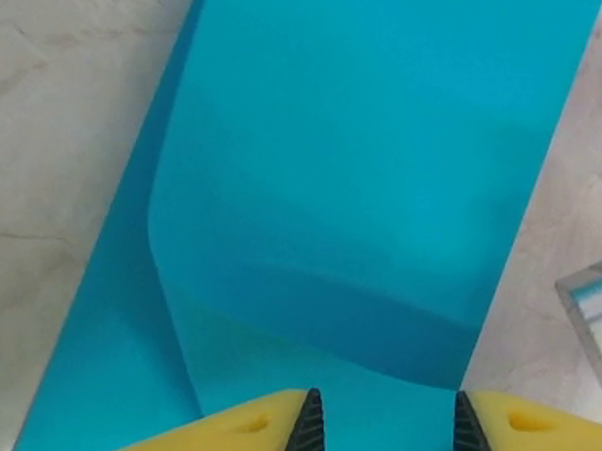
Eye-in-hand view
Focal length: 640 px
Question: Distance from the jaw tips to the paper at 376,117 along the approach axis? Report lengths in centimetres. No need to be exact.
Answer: about 7 centimetres

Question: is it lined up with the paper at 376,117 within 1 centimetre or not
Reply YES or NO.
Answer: NO

